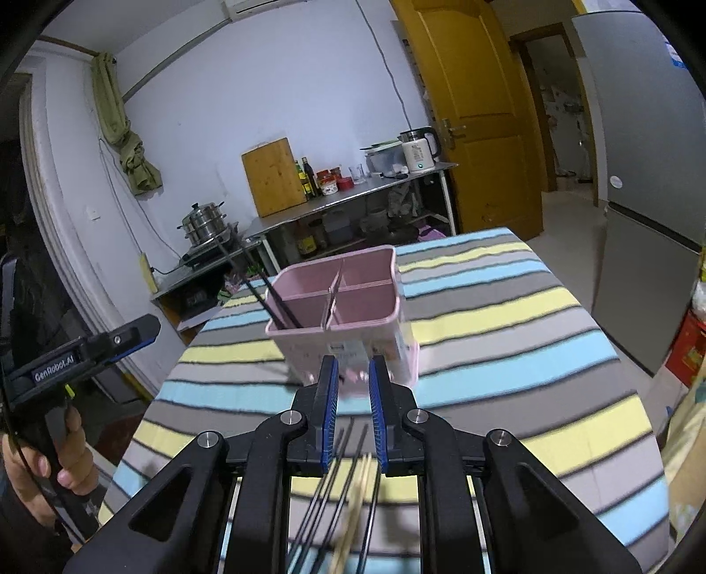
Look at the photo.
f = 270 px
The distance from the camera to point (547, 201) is 224.3cm.
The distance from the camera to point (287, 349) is 29.1cm.
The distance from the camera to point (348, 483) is 21.8cm.
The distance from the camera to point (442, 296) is 41.0cm.
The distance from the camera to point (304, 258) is 166.9cm.
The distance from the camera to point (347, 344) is 26.2cm.
